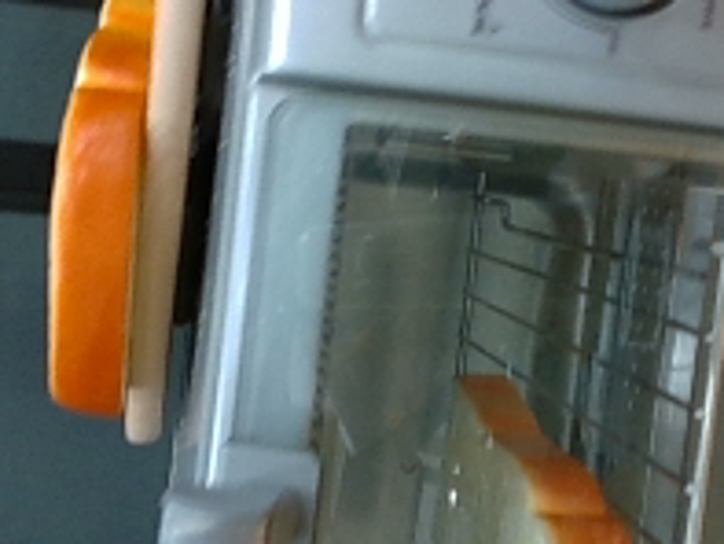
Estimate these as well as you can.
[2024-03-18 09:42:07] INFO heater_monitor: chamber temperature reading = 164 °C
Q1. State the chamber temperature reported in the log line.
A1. The reported chamber temperature is 164 °C.

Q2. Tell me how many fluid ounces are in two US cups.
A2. Two US cups contain 16 US fluid ounces.

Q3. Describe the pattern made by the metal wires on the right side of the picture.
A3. The thin wires form a rack of roughly parallel, evenly spaced slanting bars.

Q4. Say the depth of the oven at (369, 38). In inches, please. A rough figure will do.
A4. 10

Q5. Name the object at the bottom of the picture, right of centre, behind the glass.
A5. A slice of bread

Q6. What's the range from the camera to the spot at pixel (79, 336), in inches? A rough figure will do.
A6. 12

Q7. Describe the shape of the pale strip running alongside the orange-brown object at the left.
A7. It is long, narrow and nearly straight, with a rounded lower end.

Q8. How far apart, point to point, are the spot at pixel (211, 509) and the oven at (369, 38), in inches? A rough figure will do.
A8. 4

